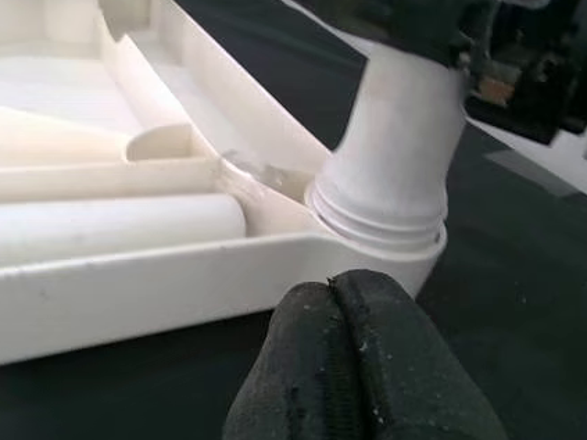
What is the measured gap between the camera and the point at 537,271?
305 mm

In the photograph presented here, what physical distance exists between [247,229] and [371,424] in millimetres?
178

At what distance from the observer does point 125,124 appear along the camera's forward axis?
316 mm

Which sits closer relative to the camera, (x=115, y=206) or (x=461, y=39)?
(x=461, y=39)

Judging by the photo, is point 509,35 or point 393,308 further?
point 509,35

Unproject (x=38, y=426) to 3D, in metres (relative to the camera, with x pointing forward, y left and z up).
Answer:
(0.168, 0.075, -0.061)

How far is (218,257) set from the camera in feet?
0.641

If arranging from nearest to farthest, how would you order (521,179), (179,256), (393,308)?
1. (393,308)
2. (179,256)
3. (521,179)

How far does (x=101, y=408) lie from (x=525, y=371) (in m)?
0.166

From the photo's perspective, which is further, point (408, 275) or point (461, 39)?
point (408, 275)

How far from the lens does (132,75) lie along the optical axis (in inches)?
13.19

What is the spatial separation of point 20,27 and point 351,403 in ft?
1.241

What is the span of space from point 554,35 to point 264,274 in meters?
0.121

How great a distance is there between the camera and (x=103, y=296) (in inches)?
7.22

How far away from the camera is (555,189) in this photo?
0.399 m

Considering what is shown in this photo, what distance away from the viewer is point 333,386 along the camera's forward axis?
6.6 cm

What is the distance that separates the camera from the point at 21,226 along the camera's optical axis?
18.0cm

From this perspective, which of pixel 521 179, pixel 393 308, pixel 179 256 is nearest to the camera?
pixel 393 308

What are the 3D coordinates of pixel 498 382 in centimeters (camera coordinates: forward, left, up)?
(22.6, -8.2, -6.5)

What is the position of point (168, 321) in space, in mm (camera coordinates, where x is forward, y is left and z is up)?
(204, 44, -36)

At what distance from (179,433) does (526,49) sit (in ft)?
0.483

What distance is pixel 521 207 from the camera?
36.4 cm

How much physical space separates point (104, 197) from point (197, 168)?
0.039 m
